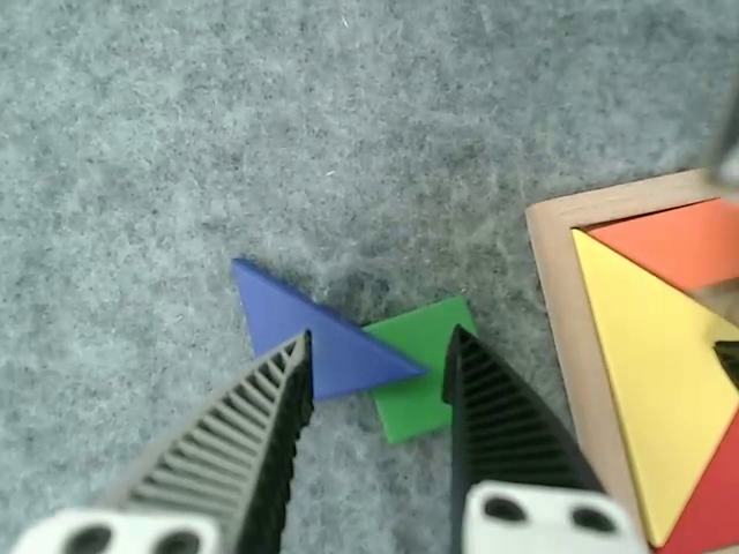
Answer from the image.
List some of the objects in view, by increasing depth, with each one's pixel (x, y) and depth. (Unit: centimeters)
- blue triangle block: [346, 360]; 14.8 cm
- red triangle block: [709, 521]; 15.3 cm
- green square block: [410, 407]; 15.5 cm
- yellow triangle block: [676, 401]; 15.6 cm
- wooden puzzle tray: [640, 279]; 15.9 cm
- orange puzzle piece: [693, 247]; 16.1 cm

